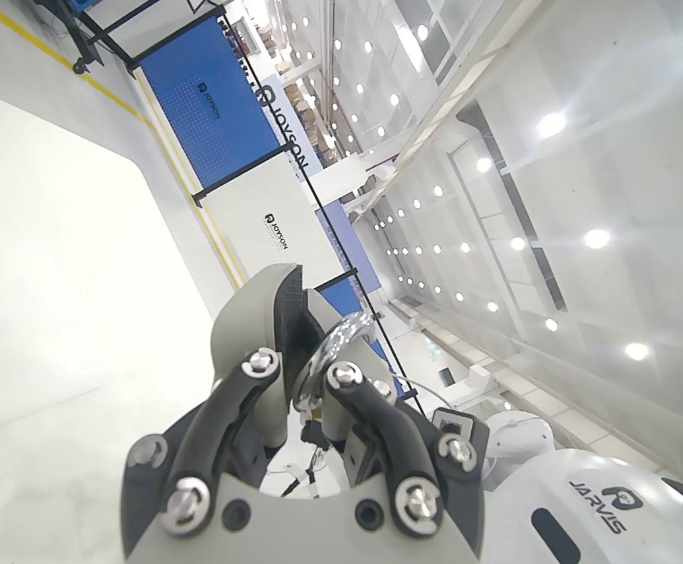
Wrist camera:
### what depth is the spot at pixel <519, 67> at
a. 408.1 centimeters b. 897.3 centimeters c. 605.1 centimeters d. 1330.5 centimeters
a

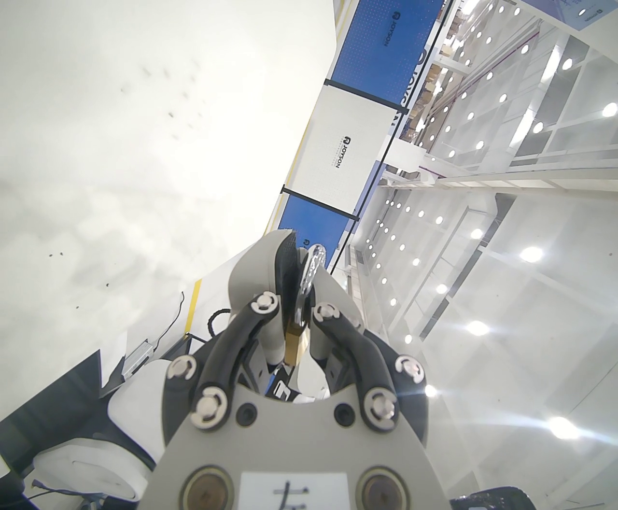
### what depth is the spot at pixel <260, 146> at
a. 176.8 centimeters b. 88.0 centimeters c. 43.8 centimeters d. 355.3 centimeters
c

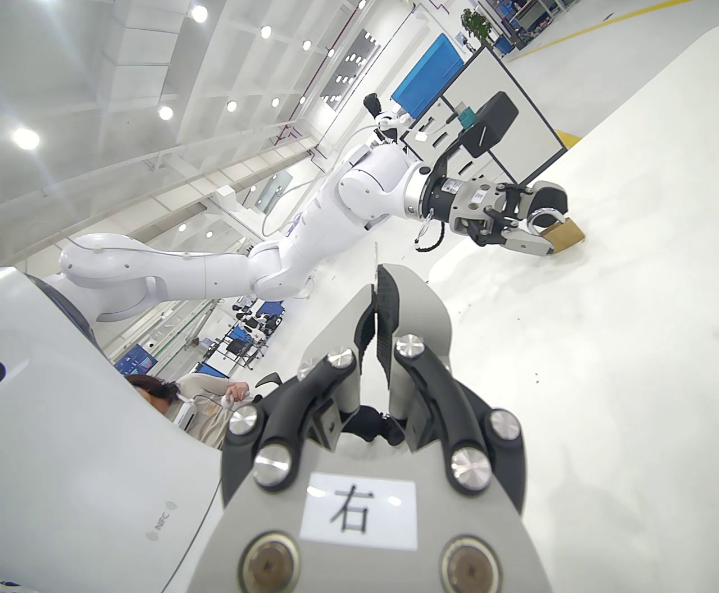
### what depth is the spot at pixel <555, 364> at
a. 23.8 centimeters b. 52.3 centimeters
a

